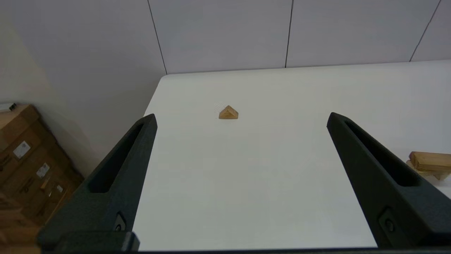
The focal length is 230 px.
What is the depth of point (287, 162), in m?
0.456
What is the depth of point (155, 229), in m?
0.365
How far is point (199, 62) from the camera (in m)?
0.739
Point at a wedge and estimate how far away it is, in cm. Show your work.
Location: (228, 113)
Endpoints: (220, 112), (237, 112)
Span in pixels = 237 - 220 = 17 px
True span ≈ 4.4 cm
Depth = focal length * true span / span in pixels = 230 * 4.4 / 17 = 59.5 cm
